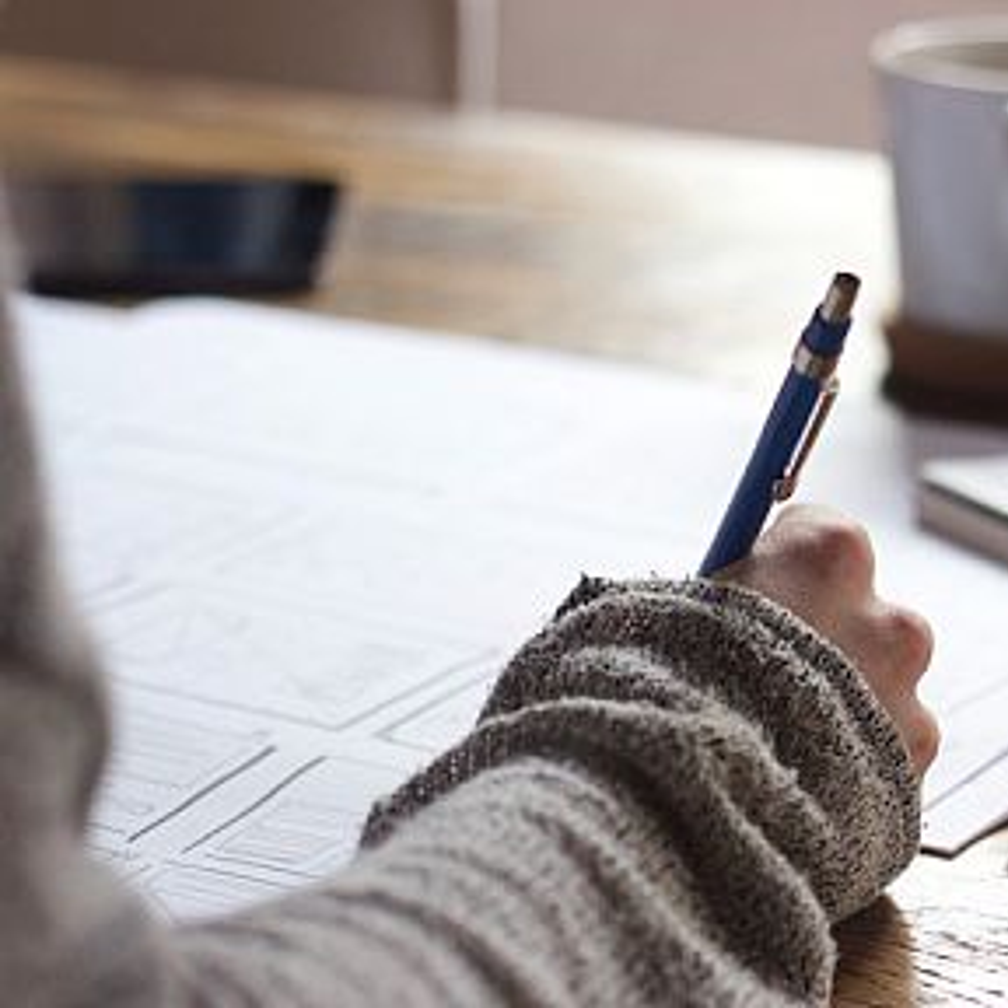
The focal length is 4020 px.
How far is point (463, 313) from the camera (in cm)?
120.7
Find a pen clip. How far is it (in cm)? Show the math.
Pixel: (810, 442)
Edges: (778, 498), (838, 379)
Size in the image = √((838 - 778)² + (498 - 379)²) = 133 px
Physical size ≈ 2.8 cm
Depth = focal length × physical size / size in the image = 4020 × 2.8 / 133 = 84.6 cm
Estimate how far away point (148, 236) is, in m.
1.25
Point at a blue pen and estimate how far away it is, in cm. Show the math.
Pixel: (789, 428)
Edges: (708, 575), (852, 278)
Size in the image = √((852 - 708)² + (575 - 278)²) = 330 px
Physical size ≈ 7.0 cm
Depth = focal length × physical size / size in the image = 4020 × 7.0 / 330 = 85.3 cm
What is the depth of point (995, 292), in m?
1.12
